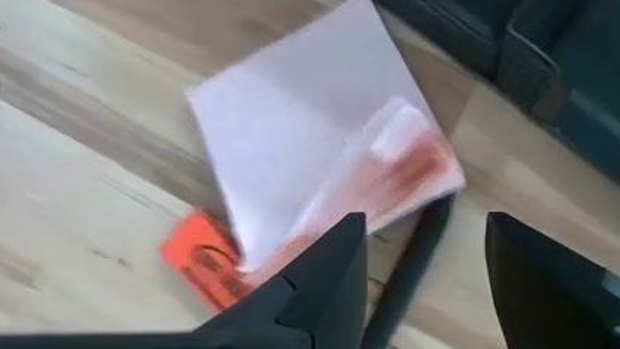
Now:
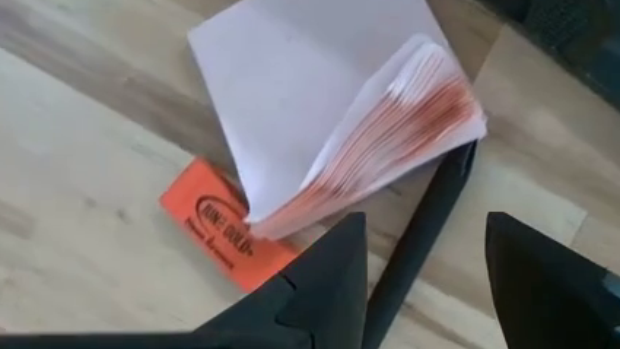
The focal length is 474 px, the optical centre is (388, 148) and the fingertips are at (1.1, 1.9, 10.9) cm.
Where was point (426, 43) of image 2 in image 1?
[404, 105]
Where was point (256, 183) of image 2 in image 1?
[249, 231]
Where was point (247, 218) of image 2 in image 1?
[241, 266]
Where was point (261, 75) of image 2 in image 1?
[256, 131]
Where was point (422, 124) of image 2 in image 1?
[403, 178]
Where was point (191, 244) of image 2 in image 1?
[188, 291]
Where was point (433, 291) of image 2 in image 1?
[419, 334]
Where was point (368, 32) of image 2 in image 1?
[351, 94]
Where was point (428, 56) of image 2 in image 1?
[406, 117]
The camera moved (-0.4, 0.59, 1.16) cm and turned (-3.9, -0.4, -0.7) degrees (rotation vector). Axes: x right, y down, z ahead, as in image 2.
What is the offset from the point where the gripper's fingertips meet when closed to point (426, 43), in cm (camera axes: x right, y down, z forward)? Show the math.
Same point in image 1: (404, 105)
Lens distortion: small
Corrected for the turn = (404, 105) rotated by (3.9, 0.4, 0.7) degrees = (408, 72)
Shift in y = 72 − 43 = 29 px
Pixels from centre = 72 − 148 = -76 px
Depth = (focal length × move down − pixels from centre × move ahead) ÷ shift = (474 × 0.59 − (-76) × 1.16) ÷ 29 = (279.66 − (-88.16)) ÷ 29 = 367.82 ÷ 29 = 12.7 cm
Right of the camera = (x − centre x) × depth ÷ focal length = (426 − 388) × 12.7 ÷ 474 = 1.0 cm
Down from the camera = (y − centre y) × depth ÷ focal length = (43 − 148) × 12.7 ÷ 474 = -2.8 cm
Offset = (right, down, depth) − fingertips = (1.0, -2.8, 12.7) − (1.1, 1.9, 10.9) = (-0.1, -4.7, 1.8) cm
Would the fingertips close on that exact spot? no
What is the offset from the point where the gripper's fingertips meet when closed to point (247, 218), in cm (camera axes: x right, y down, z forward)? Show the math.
Same point in image 1: (241, 266)
Lens distortion: small, but the point shifts too little to triangulate reliably
Depth ≈ 13.5 cm
Right of the camera = (x − centre x) × depth ÷ focal length = (247 − 388) × 13.5 ÷ 474 = -4.0 cm
Down from the camera = (y − centre y) × depth ÷ focal length = (218 − 148) × 13.5 ÷ 474 = 2.0 cm
Offset = (right, down, depth) − fingertips = (-4.0, 2.0, 13.5) − (1.1, 1.9, 10.9) = (-5.1, 0.1, 2.6) cm
Would the fingertips close on that exact spot? no
